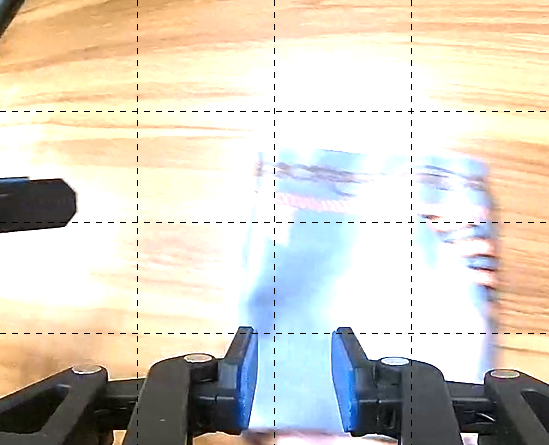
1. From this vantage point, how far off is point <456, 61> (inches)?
12.0
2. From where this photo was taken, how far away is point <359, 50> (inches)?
13.1
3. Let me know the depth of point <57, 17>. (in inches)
19.7
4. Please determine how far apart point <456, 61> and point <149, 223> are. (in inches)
8.8
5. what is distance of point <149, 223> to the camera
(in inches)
12.4
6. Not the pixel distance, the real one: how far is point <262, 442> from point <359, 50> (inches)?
10.1
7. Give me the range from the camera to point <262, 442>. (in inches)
8.0
